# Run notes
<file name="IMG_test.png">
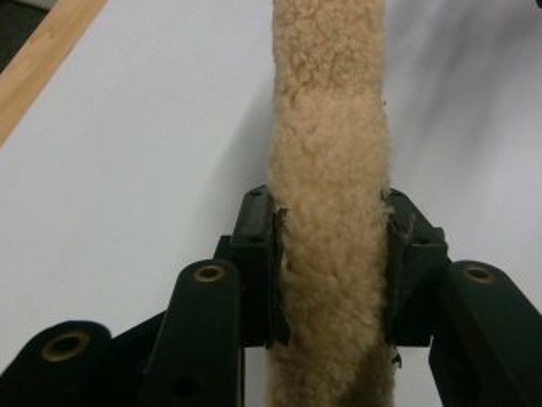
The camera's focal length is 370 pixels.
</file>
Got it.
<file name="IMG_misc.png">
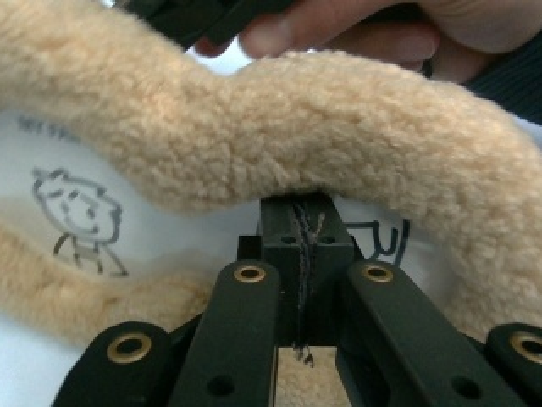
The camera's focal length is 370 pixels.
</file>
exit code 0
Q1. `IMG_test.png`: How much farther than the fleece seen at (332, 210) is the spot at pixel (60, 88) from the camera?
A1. 24.1 cm

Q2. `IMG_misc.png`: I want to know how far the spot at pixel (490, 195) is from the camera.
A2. 8.6 cm

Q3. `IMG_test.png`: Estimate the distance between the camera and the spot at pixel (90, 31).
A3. 34.9 cm

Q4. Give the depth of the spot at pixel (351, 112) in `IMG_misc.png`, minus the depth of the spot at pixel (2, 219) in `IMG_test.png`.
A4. -19.8 cm

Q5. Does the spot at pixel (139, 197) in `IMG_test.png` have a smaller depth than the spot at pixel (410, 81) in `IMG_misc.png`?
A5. No

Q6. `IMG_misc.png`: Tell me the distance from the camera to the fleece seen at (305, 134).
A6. 8.8 cm

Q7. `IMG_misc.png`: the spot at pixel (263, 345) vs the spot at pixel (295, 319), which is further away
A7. The spot at pixel (295, 319)

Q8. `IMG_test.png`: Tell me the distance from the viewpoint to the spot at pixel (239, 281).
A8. 7.2 cm

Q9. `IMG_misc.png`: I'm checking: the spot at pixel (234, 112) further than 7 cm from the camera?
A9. Yes

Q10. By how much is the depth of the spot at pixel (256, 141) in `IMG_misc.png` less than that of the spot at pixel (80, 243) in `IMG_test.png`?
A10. 17.2 cm

